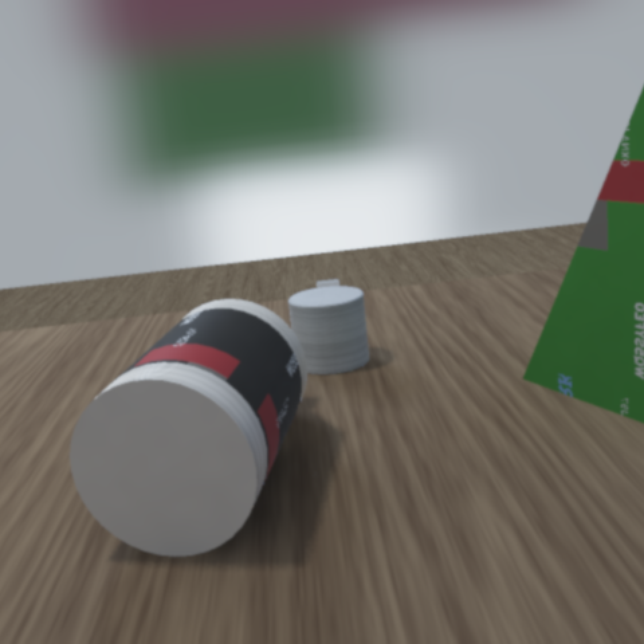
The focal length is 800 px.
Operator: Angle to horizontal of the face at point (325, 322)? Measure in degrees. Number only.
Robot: 90
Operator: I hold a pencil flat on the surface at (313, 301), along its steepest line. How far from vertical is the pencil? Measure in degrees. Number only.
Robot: 88
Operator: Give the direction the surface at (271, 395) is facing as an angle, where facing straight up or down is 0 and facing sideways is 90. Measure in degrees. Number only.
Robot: 71
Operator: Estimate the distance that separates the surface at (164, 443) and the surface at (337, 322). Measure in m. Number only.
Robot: 0.170
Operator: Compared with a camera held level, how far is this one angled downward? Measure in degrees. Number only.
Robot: 16
